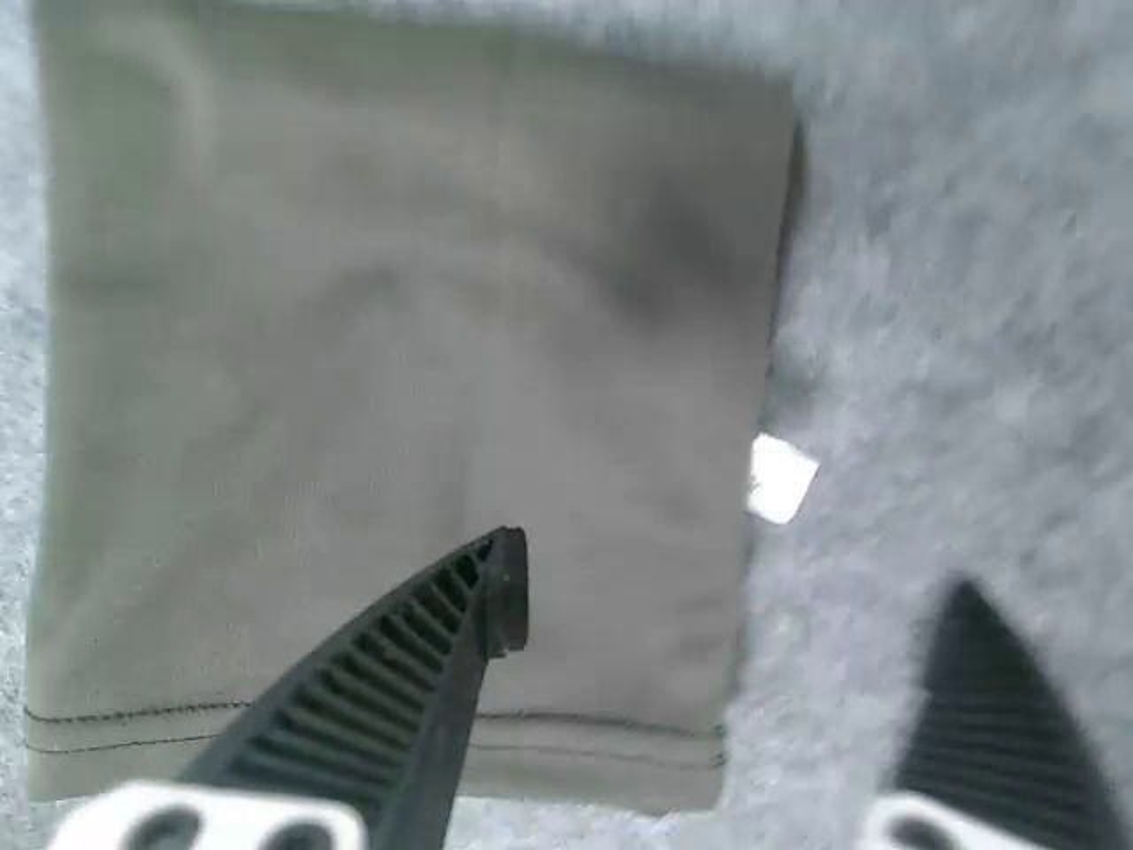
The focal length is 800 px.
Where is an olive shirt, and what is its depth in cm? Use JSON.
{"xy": [392, 355], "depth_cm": 18.8}
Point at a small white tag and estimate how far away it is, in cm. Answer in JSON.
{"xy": [781, 480], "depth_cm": 18.5}
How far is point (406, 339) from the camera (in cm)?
18.7
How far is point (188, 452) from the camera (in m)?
0.199
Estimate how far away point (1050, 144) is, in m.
0.162
